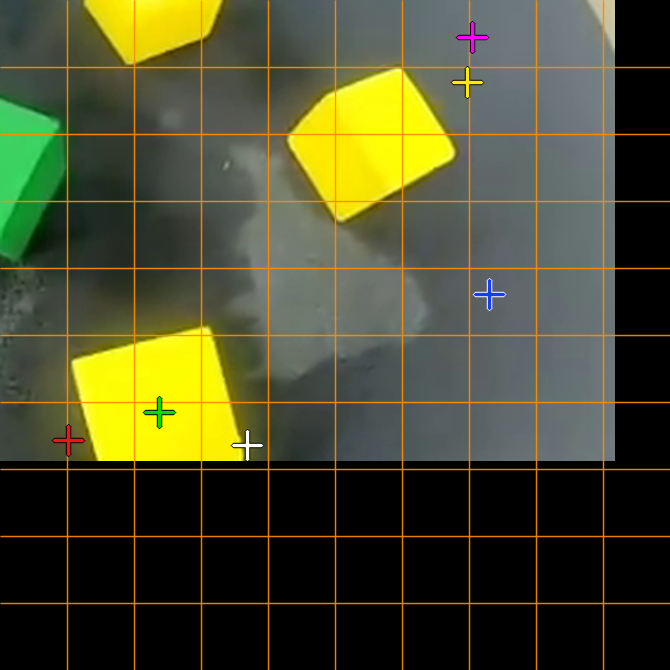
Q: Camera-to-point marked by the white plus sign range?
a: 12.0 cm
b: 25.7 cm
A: a: 12.0 cm
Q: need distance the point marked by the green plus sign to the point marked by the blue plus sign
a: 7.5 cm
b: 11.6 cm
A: b: 11.6 cm
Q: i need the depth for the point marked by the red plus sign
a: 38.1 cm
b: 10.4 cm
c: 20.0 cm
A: b: 10.4 cm
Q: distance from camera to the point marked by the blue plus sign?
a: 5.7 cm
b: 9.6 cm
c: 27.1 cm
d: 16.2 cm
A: d: 16.2 cm
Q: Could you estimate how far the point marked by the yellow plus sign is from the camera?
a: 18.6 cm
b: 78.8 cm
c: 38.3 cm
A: a: 18.6 cm
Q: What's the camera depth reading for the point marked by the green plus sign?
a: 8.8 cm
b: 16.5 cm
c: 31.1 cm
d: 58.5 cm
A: a: 8.8 cm
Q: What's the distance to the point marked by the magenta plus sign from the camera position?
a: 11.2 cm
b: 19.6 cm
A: b: 19.6 cm
